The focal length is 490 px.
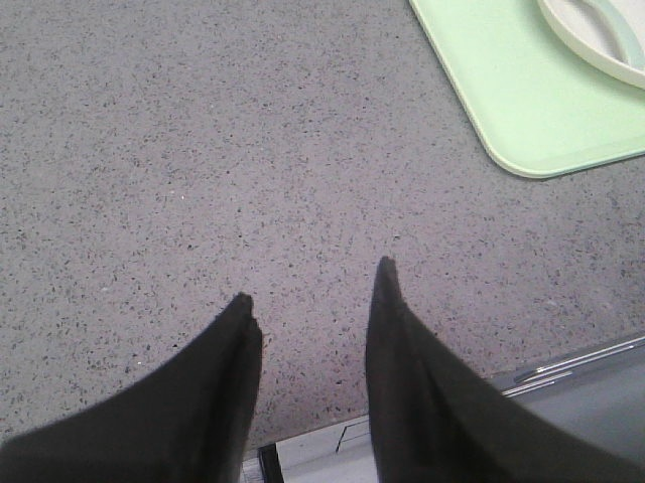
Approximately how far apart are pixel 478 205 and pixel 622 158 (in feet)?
0.364

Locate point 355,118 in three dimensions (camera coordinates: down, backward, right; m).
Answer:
(-0.076, -0.371, 0.024)

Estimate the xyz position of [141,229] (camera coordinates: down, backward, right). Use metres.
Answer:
(0.007, -0.329, -0.121)

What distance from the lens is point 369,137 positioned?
14.26 inches

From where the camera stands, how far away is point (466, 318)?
0.298 metres

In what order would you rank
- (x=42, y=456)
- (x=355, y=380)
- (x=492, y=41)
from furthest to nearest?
(x=492, y=41)
(x=355, y=380)
(x=42, y=456)

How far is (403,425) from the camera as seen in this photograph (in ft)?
0.305

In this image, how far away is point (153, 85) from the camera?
38.8 cm

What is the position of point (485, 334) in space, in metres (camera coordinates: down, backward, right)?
(0.068, -0.294, 0.096)

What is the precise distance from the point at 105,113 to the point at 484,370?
1.048 feet

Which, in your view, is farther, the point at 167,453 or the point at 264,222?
the point at 264,222

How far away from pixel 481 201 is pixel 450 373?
0.269m

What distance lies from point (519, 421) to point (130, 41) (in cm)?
42.6

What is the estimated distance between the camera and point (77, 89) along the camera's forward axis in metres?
0.388

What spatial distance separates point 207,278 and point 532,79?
28.5 centimetres

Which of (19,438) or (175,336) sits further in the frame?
(175,336)

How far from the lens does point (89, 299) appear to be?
0.307 meters

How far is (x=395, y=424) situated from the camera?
0.322ft

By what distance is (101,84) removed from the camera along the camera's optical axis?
390 millimetres

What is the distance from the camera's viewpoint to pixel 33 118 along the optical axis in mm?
374

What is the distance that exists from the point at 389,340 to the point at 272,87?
1.018 ft

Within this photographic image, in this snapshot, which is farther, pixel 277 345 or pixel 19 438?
pixel 277 345

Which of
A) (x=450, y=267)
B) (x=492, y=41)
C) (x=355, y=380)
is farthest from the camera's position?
(x=492, y=41)
